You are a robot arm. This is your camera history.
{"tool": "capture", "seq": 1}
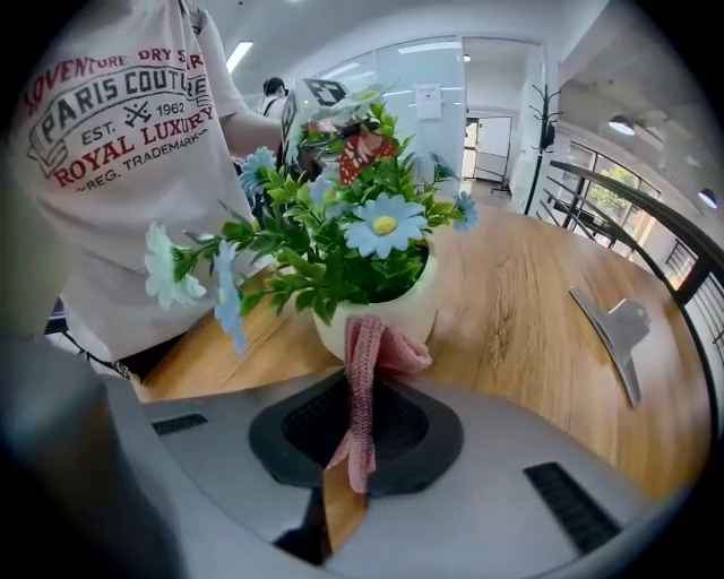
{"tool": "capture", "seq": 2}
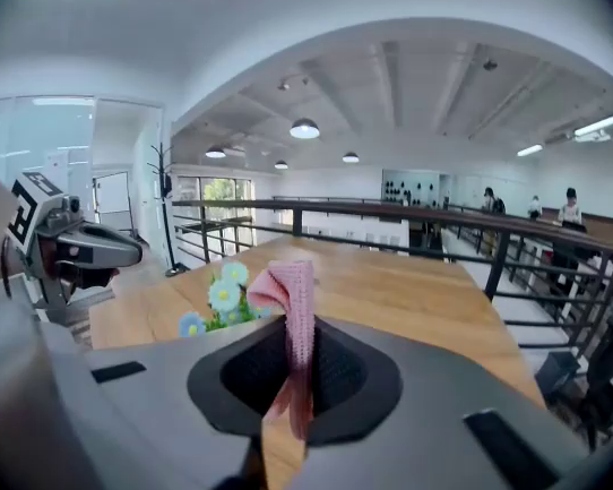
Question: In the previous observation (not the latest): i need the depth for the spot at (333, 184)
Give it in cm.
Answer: 8.7 cm.

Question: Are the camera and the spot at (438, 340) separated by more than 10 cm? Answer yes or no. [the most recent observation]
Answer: yes

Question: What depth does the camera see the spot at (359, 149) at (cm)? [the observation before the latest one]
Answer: 6.5 cm.

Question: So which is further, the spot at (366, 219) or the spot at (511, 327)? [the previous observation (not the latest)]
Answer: The spot at (511, 327), by depth.

